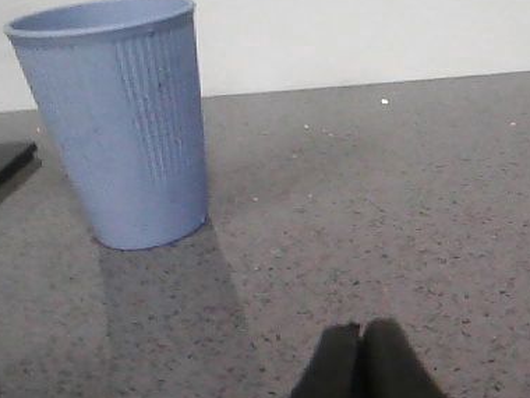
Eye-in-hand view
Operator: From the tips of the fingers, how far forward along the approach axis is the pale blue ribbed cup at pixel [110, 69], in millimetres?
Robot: 189 mm more.
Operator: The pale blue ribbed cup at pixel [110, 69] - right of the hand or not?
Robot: no
